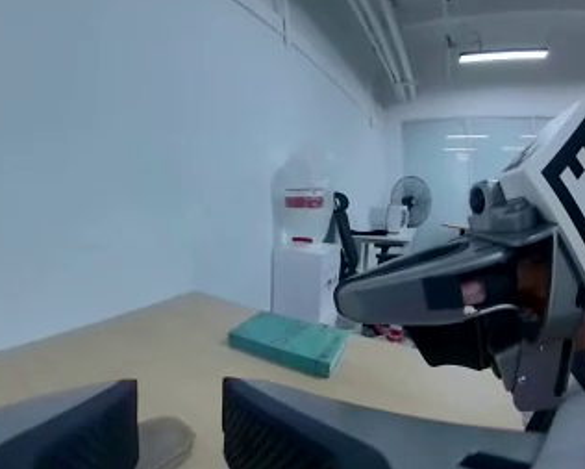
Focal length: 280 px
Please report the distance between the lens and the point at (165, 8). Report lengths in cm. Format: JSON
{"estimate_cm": 87}
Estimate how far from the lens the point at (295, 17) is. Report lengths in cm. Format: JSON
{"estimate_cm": 189}
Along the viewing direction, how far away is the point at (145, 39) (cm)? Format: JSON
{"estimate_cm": 80}
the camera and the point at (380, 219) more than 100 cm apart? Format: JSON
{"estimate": true}
